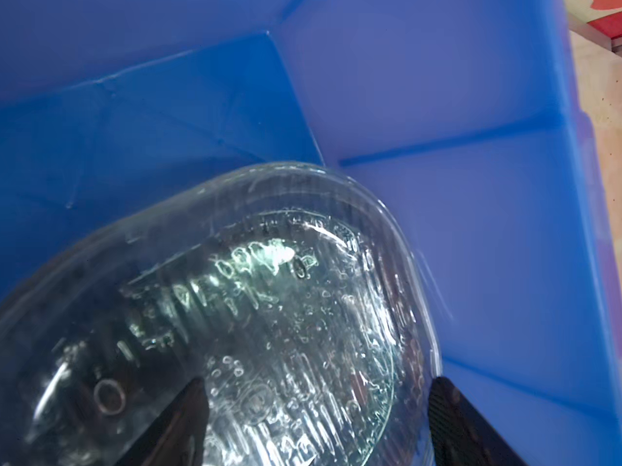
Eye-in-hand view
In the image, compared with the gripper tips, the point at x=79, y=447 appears lower.
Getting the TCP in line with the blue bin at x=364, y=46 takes 16 millimetres right and 83 millimetres up.
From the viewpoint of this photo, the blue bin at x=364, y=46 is 105 millimetres away.
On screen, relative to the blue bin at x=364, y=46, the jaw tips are lower.
